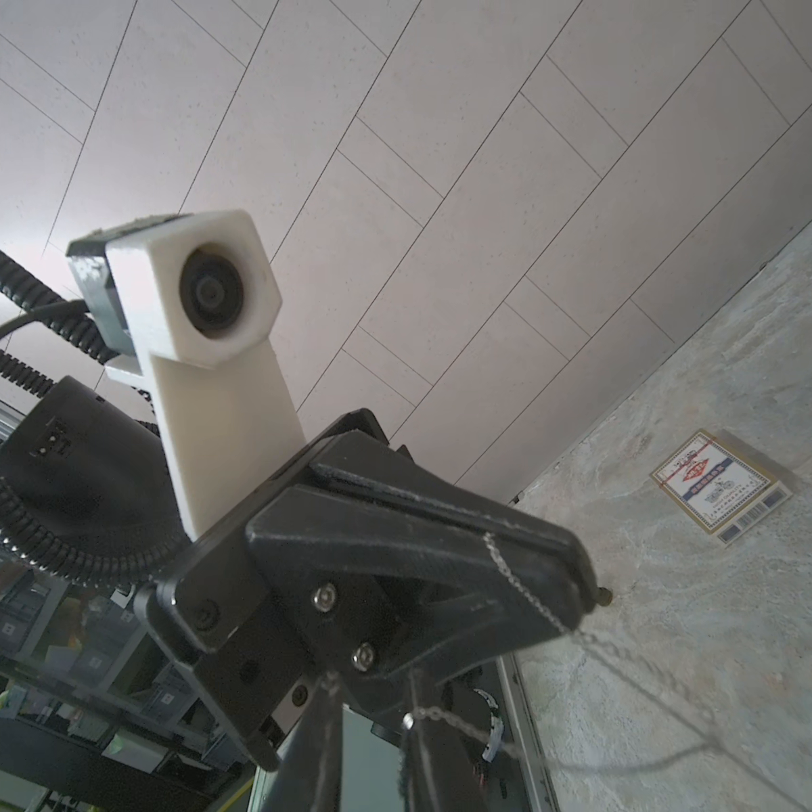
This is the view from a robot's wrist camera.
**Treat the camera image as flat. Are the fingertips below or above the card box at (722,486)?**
In the camera image, the fingertips are below the card box at (722,486).

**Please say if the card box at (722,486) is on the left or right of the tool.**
For the card box at (722,486), it's right.

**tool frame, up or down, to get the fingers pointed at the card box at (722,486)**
The gripper should go down.

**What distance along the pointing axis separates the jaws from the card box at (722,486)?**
About 26.4 centimetres along the axis.

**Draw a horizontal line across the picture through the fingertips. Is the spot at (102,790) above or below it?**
The spot at (102,790) appears below the fingertips in the picture.

